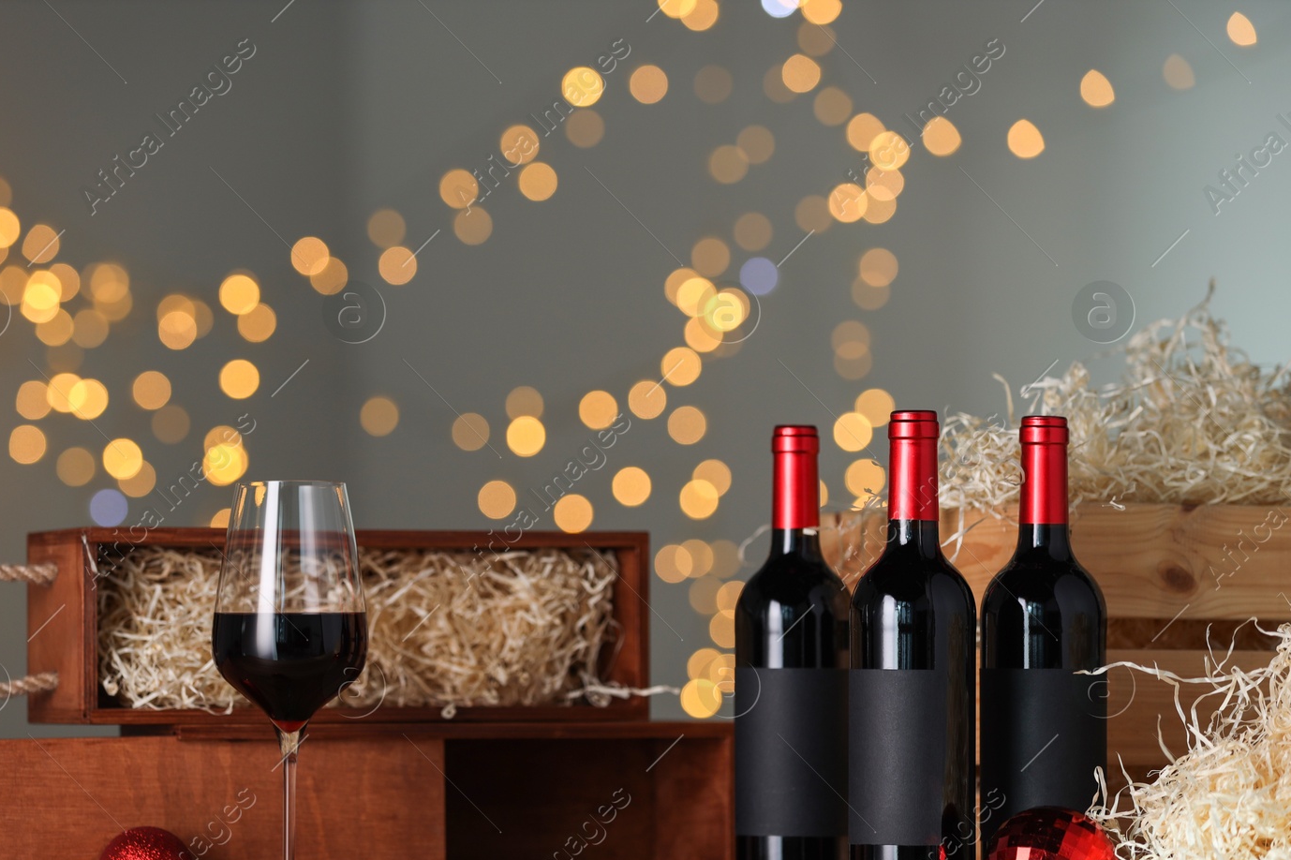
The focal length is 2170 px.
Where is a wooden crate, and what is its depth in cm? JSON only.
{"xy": [348, 819], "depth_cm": 138.4}
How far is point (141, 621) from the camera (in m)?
1.407
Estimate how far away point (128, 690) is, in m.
1.397
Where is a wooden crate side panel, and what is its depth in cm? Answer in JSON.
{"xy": [164, 782], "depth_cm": 136.2}
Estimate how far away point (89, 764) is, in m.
1.349
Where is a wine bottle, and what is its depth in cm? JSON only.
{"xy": [912, 715], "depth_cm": 121.3}
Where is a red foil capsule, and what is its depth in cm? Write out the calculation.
Position in the image: (1044, 471)
Edge pixels: (1044, 417), (1044, 524)
Size in pixels = 524 - 417 = 107 px
True size ≈ 6.1 cm
Depth = focal length * true size / size in pixels = 2170 * 6.1 / 107 = 123.7 cm
